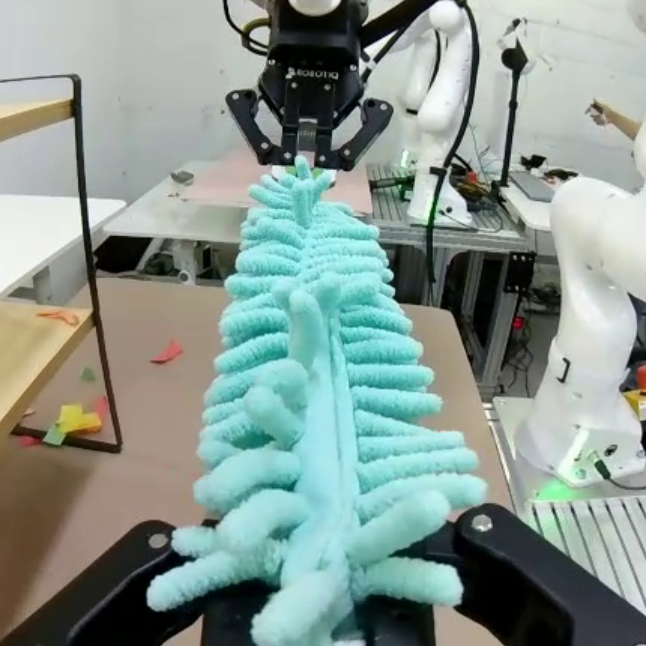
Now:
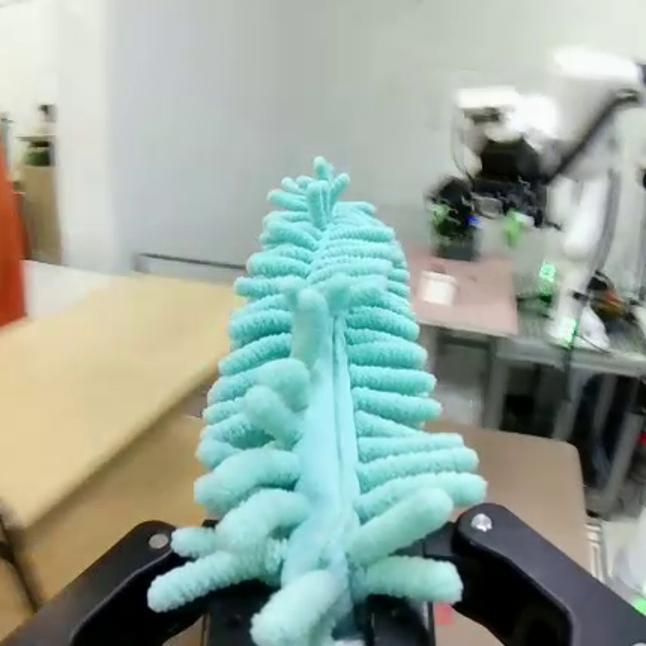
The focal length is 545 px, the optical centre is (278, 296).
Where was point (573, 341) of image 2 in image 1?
[433, 218]
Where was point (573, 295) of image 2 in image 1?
[430, 171]
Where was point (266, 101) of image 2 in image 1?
[100, 1]
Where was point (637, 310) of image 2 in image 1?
[502, 190]
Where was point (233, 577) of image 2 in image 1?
on the gripper
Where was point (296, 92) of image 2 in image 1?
out of view
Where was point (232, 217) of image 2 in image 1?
[65, 123]
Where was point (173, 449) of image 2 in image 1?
out of view
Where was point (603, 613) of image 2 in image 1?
on the gripper
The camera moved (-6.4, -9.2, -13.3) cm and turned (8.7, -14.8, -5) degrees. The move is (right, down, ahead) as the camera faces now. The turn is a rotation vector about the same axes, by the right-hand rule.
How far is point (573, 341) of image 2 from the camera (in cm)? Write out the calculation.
In image 1: (433, 218)
Lens distortion: too large to triangulate
Depth by eye ≈ 163.0 cm
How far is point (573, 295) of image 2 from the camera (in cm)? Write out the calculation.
In image 1: (430, 171)
Lens distortion: too large to triangulate
Depth by eye ≈ 166.6 cm
